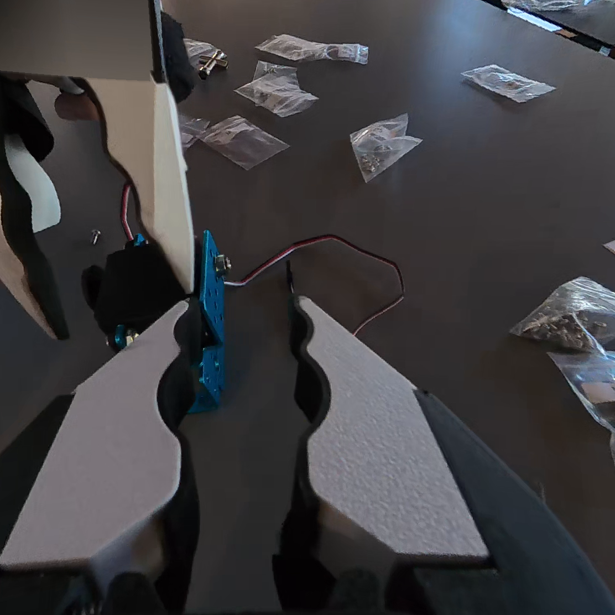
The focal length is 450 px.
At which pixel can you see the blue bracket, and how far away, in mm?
[212, 313], 172 mm

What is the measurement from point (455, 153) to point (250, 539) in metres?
0.29

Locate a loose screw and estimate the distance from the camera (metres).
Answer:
(97, 234), 0.263 metres

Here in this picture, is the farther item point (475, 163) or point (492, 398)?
point (475, 163)

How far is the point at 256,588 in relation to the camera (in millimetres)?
148

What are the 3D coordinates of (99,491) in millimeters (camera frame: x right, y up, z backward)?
(-34, -30, -67)

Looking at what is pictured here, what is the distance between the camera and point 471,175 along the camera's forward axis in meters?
0.32

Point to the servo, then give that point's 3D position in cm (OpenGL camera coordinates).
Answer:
(113, 272), at (-7.6, 1.3, -16.6)

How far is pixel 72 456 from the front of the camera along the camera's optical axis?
0.239 ft

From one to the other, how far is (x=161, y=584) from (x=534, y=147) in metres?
0.35

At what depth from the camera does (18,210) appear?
0.14 metres

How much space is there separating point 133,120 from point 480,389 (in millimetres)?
176

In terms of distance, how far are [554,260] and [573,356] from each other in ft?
0.22

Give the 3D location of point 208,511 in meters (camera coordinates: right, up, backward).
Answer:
(-0.039, -0.079, -0.164)

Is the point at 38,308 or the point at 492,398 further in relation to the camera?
the point at 492,398

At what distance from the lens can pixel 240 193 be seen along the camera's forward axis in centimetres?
29.9

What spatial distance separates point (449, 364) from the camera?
0.709 feet

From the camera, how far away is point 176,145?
141 mm

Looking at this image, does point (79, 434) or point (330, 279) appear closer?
point (79, 434)

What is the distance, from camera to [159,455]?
0.245 feet
